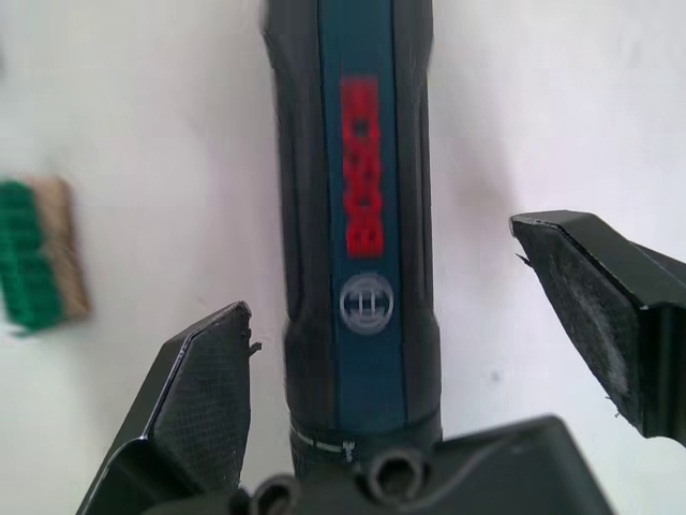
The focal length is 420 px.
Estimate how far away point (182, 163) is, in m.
0.115
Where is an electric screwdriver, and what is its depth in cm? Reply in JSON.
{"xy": [359, 205], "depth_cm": 8.2}
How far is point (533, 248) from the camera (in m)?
0.092
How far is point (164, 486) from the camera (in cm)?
6.5
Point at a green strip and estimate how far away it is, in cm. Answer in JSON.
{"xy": [38, 269], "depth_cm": 12.3}
